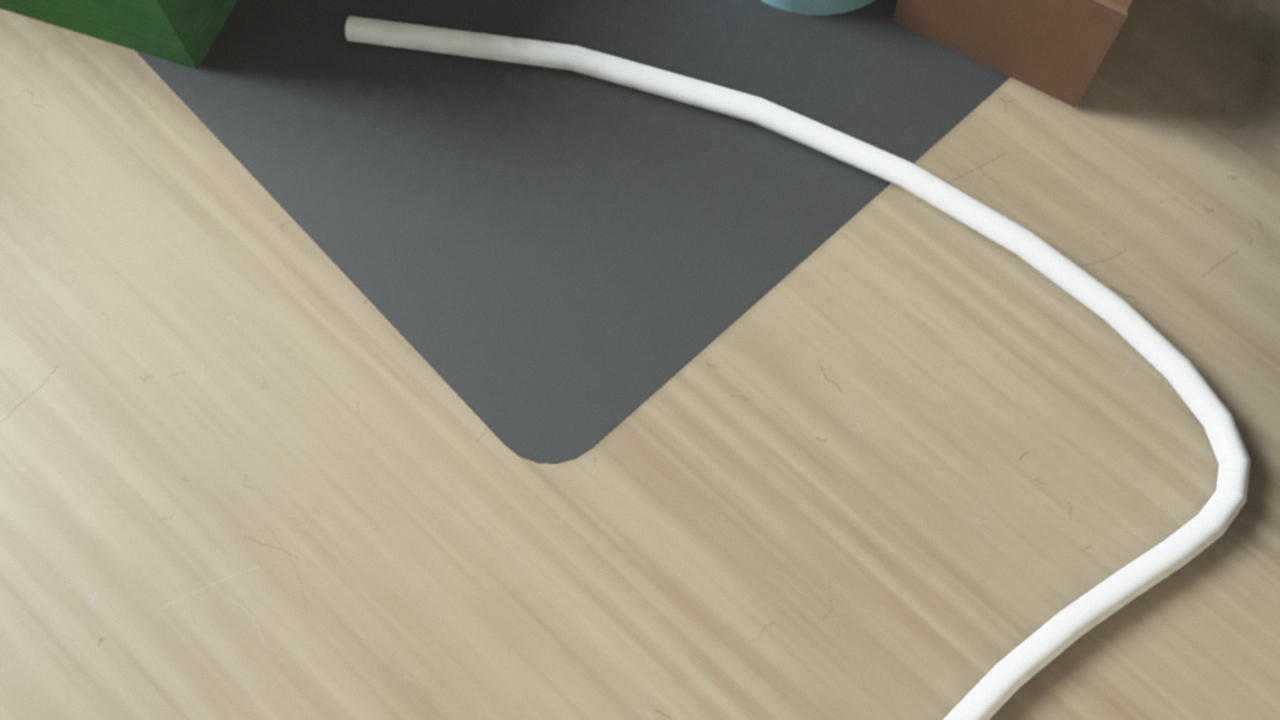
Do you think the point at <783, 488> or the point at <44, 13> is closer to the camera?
The point at <783, 488>
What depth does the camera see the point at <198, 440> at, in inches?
Approx. 10.6 in
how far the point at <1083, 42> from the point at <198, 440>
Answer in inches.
Approx. 8.4 in
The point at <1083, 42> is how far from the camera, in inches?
Approx. 10.8 in
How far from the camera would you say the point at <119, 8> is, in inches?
Approx. 11.3 in
